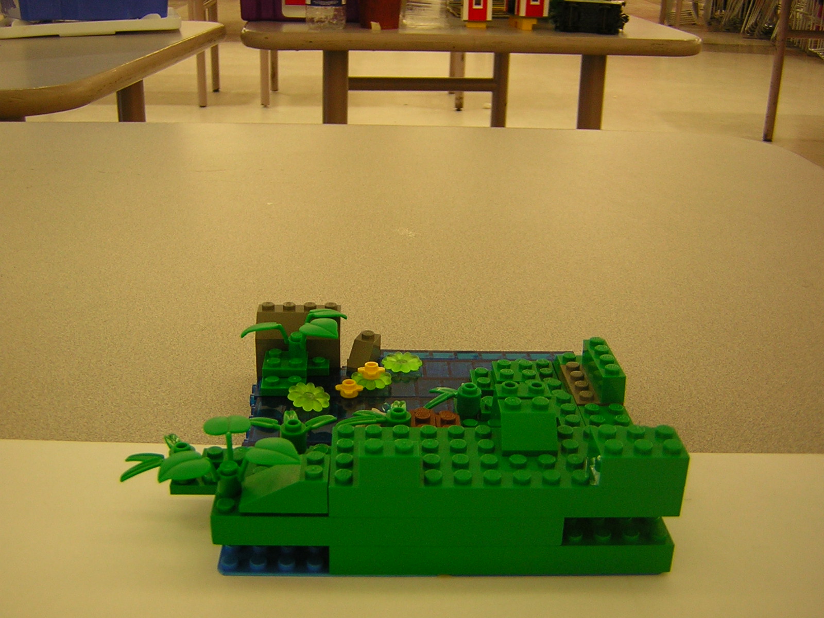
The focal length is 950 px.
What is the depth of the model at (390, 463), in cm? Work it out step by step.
Opposite edges: (125, 459), (687, 459)
True size ≈ 18.6 cm
Apparent size = 687 − 125 = 562 px
Distance from the camera = focal length × true size ÷ apparent size = 950 × 18.6 ÷ 562 = 31.4 cm
